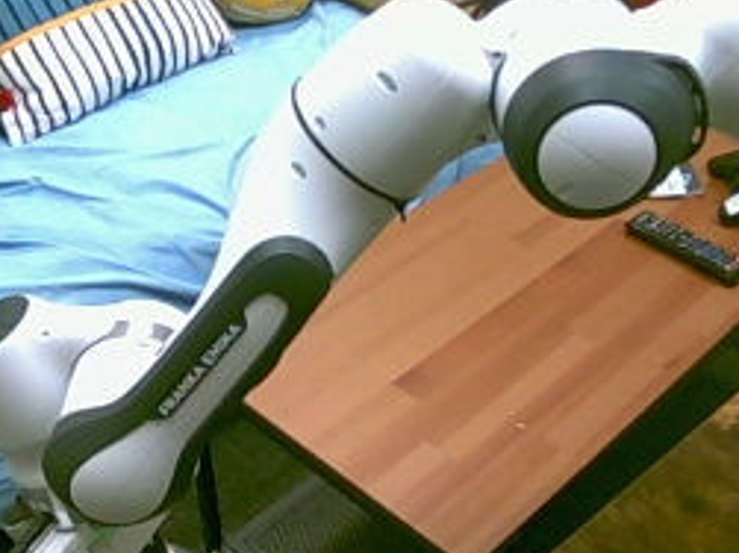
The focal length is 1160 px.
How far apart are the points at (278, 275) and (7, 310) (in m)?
0.243
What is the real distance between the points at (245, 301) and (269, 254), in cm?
3.4
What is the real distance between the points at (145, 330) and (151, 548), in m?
0.248
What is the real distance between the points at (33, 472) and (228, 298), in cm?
25.6
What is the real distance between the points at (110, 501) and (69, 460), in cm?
3.9
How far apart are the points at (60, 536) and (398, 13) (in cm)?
49.2
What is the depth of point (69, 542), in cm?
90.3
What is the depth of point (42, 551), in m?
0.897
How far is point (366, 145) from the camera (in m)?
0.740
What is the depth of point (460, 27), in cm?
73.1
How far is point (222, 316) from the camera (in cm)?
74.4
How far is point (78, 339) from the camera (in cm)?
84.8
